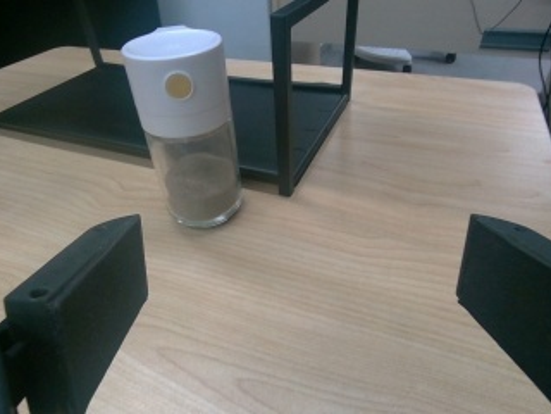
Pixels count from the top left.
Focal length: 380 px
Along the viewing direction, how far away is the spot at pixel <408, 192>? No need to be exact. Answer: 12 inches.
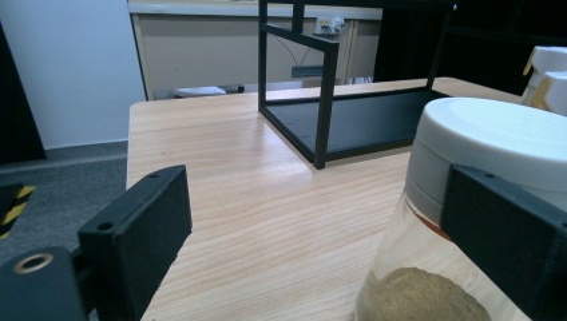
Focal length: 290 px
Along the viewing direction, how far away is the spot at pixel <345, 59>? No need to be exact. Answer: 75 inches.
